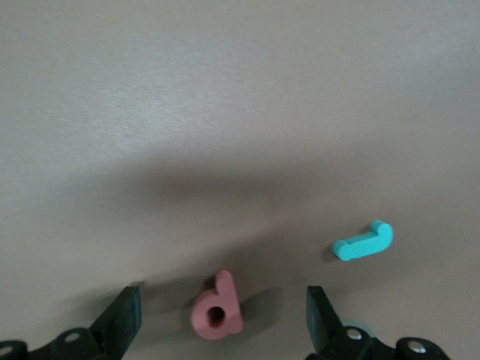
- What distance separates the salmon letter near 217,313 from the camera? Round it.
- 16 centimeters
